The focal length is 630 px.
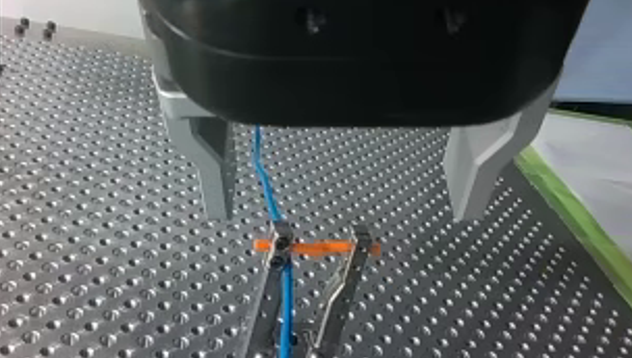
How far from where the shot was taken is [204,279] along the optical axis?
0.414 meters

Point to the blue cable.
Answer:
(267, 184)

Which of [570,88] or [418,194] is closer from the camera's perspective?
[418,194]

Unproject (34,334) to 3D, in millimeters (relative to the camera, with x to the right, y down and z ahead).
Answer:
(-154, 85, 343)

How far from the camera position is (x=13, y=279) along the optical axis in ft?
1.223

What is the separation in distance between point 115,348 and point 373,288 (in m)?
0.186

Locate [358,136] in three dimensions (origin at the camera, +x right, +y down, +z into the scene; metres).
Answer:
(0.045, -0.046, 0.675)

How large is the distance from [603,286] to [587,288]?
0.067ft

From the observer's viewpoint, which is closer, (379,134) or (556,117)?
(379,134)

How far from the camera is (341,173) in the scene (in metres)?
0.592

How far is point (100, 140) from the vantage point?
54.2cm

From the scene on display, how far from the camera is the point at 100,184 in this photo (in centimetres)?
48.3

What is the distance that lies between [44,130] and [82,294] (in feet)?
0.700

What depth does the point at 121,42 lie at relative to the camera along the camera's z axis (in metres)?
0.759

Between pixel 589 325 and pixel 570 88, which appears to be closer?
pixel 589 325

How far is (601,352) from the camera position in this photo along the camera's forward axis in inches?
17.73

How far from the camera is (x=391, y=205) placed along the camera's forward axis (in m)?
0.561

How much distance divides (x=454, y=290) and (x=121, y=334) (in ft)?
0.793
